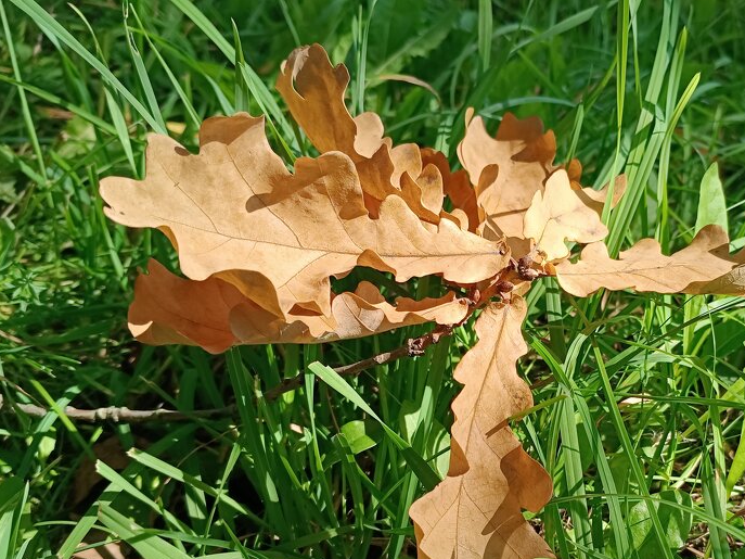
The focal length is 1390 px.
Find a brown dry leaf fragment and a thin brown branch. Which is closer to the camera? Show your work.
Brown dry leaf fragment: pixel (281, 219), depth ≈ 32.7 cm
Thin brown branch: pixel (231, 409), depth ≈ 37.9 cm
Depths: 32.7 < 37.9
Closer to the camera: brown dry leaf fragment
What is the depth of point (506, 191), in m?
0.385
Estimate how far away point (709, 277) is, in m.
0.355
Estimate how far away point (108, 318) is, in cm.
40.8
